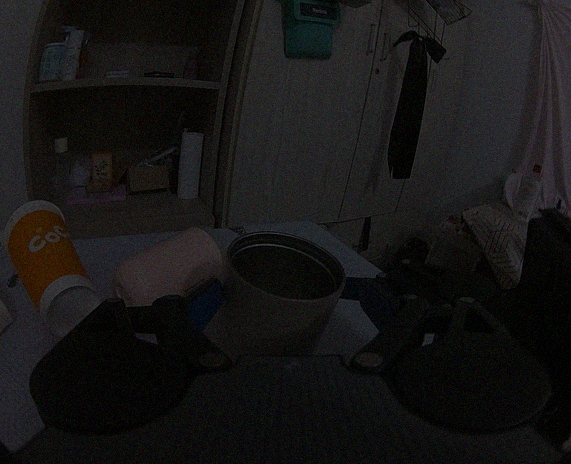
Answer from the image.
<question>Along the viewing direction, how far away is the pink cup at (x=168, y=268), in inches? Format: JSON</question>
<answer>{"estimate_in": 8.2}</answer>
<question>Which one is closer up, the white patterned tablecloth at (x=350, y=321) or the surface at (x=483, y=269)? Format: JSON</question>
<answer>{"estimate": "white patterned tablecloth at (x=350, y=321)"}</answer>
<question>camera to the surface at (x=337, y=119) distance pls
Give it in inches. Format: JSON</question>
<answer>{"estimate_in": 26.7}</answer>
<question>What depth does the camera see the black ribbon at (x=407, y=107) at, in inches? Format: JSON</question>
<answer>{"estimate_in": 26.6}</answer>
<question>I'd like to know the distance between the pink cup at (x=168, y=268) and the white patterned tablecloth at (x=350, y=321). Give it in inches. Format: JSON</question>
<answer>{"estimate_in": 7.4}</answer>
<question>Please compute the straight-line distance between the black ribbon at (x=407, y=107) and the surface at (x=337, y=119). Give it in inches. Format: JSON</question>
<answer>{"estimate_in": 8.8}</answer>
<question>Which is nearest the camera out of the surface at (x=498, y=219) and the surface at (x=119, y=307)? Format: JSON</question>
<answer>{"estimate": "surface at (x=119, y=307)"}</answer>
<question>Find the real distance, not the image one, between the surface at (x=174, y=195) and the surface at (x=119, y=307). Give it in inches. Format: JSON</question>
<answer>{"estimate_in": 25.8}</answer>
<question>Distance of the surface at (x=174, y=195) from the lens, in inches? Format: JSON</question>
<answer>{"estimate_in": 26.8}</answer>
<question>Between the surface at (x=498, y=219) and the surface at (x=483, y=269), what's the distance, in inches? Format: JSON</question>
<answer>{"estimate_in": 9.4}</answer>
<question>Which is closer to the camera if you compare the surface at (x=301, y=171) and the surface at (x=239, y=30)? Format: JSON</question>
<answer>{"estimate": "surface at (x=239, y=30)"}</answer>
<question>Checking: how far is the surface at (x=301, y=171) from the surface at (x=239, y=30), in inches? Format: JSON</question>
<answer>{"estimate_in": 15.7}</answer>
